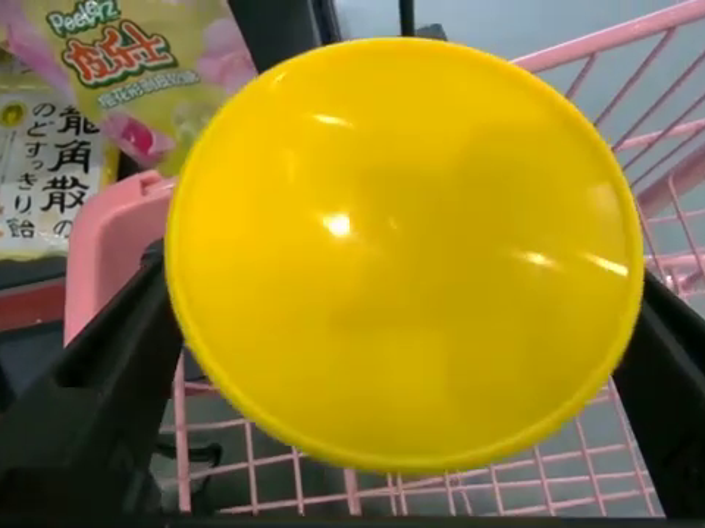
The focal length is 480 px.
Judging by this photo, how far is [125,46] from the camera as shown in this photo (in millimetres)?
314

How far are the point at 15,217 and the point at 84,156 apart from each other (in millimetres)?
80

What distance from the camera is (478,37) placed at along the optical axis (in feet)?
3.640

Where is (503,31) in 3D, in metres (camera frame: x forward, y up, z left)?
(1.106, 0.530, -0.344)

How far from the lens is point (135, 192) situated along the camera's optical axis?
0.616 feet

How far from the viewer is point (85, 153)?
433 millimetres

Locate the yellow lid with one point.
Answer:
[404, 250]

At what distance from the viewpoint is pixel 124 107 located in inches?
13.99

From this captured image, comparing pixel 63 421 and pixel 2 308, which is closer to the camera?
pixel 63 421

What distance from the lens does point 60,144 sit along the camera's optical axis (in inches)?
17.28

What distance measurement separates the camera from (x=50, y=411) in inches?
3.01

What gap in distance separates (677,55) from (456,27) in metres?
0.467

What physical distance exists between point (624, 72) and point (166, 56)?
1.038 metres

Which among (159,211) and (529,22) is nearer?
(159,211)

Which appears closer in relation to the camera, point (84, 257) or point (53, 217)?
point (84, 257)

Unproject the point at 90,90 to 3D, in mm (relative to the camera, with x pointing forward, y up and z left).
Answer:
(345, 124, 187)

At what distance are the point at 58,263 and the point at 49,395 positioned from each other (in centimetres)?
40.6

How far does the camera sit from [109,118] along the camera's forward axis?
1.189 feet
